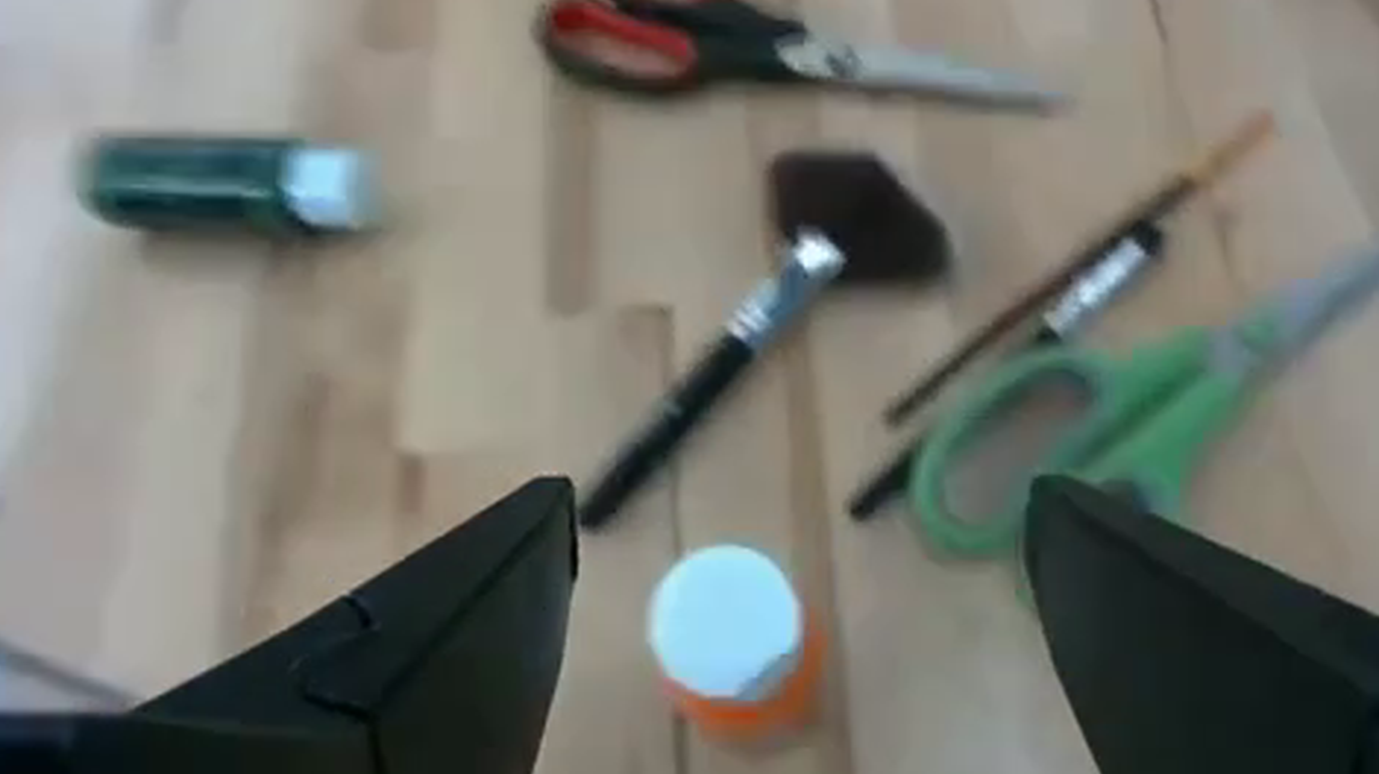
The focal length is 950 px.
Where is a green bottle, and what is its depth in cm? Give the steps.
Position in the image: (227, 183)
Endpoints: (80, 178), (373, 190)
Apparent size = √((373 − 80)² + (190 − 178)²) = 293 px
True size ≈ 9.9 cm
Depth = focal length × true size ÷ apparent size = 950 × 9.9 ÷ 293 = 32.1 cm
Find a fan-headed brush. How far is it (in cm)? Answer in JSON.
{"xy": [796, 277], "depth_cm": 29.6}
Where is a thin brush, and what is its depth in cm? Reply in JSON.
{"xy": [1081, 259], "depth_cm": 29.5}
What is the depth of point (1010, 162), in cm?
31.6
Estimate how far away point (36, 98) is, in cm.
38.1
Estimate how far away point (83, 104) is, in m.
0.377
